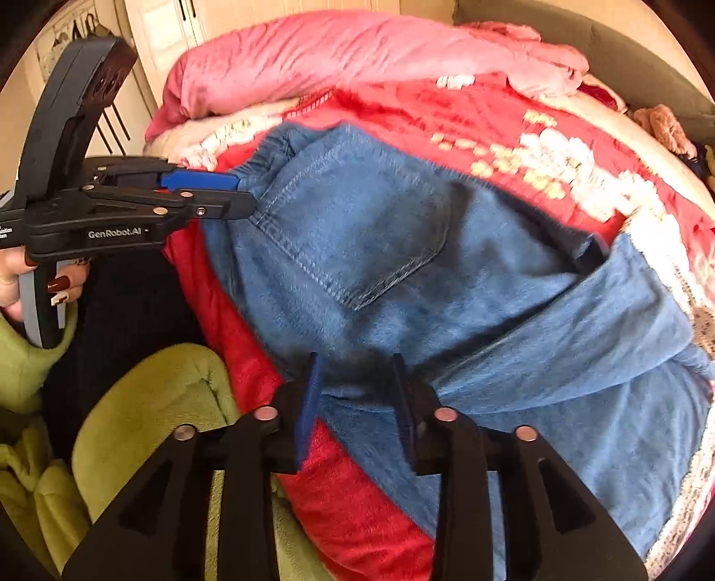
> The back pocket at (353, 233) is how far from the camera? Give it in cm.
16.2
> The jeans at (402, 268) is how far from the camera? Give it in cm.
14.1
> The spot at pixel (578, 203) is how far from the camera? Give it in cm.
17.8
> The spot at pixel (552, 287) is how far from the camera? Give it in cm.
11.2
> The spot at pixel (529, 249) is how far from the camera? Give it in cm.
13.1
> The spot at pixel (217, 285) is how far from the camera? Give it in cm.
16.6
